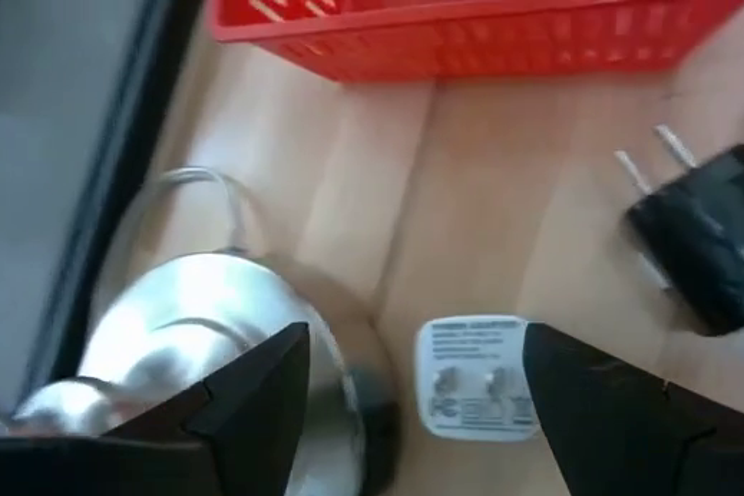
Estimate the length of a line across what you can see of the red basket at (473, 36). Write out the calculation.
Actual size: about 14.3 cm
Edges: (218, 41), (703, 41)
Size in the image = 703 - 218 = 485 px
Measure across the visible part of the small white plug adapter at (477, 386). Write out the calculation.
Actual size: about 3.4 cm
Edges: (477, 316), (477, 440)
Size in the image = 440 - 316 = 124 px
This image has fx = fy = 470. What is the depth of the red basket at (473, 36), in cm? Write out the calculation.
Distance = focal length * actual size / size in the image = 470 * 14.3 / 485 = 13.9 cm
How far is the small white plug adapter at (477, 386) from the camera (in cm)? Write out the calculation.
Distance = focal length * actual size / size in the image = 470 * 3.4 / 124 = 12.9 cm
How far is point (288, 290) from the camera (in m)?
0.163
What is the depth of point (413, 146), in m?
0.179
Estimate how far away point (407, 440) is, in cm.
16.8
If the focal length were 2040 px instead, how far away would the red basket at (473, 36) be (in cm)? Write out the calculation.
Distance = focal length * actual size / size in the image = 2040 * 14.3 / 485 = 60.1 cm
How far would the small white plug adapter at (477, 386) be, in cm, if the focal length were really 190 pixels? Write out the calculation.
Distance = focal length * actual size / size in the image = 190 * 3.4 / 124 = 5.2 cm
